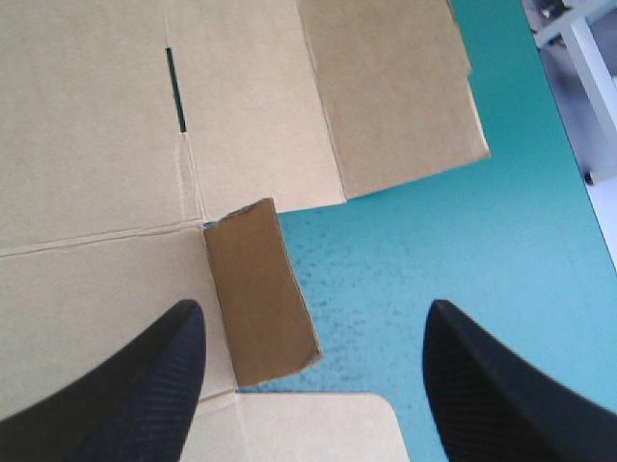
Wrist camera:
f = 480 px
In this picture, how far from the camera is the surface at 554,188 in inches? Number only.
=> 17.1
Looking from the camera, how much further away is the surface at 577,283 than the surface at 173,166 in inches? Number only.
=> 4.8
Distance from camera: which is greater, the surface at 374,211 or the surface at 297,327?
=> surface at 374,211
